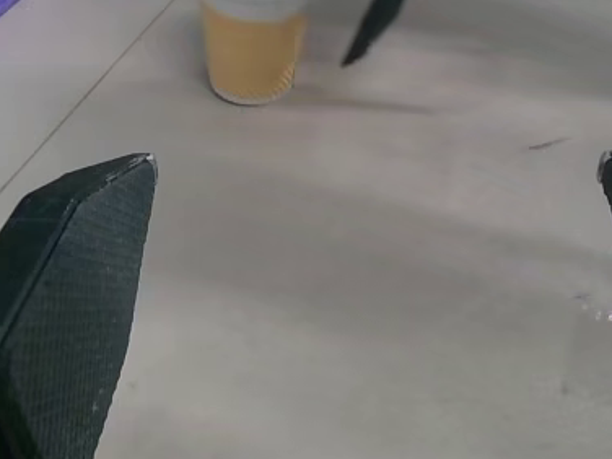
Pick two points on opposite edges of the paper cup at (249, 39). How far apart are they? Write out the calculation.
Physical span ≈ 5.4 cm
Edges: (205, 37), (301, 43)
Span in pixels = √((301 - 205)² + (43 - 37)²) = 96 px
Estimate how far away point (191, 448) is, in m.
0.233
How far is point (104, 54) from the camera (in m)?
0.435
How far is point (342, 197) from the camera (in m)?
0.327
